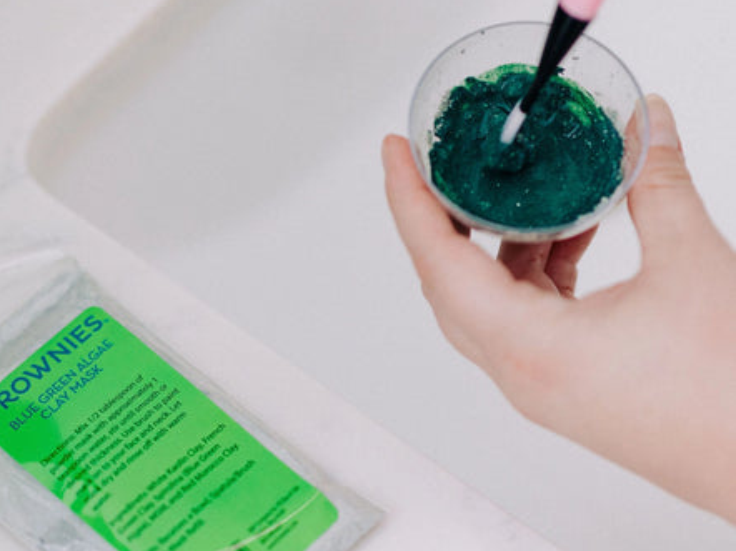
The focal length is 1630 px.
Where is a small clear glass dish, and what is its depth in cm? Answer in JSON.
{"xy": [528, 52], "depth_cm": 48.7}
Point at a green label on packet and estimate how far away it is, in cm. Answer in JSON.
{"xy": [155, 466], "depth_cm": 45.3}
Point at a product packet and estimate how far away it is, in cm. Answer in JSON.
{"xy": [137, 480], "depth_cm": 45.0}
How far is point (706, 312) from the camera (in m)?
0.42
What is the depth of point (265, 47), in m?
0.61
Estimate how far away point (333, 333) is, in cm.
60.5
